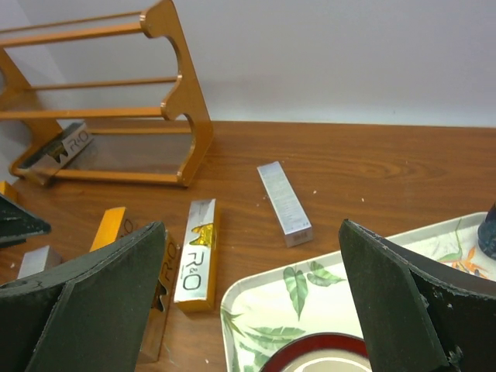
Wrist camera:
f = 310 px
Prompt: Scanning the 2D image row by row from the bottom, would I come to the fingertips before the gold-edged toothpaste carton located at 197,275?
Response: no

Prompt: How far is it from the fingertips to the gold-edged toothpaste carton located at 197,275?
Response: about 12.6 in

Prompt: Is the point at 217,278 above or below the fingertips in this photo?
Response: below

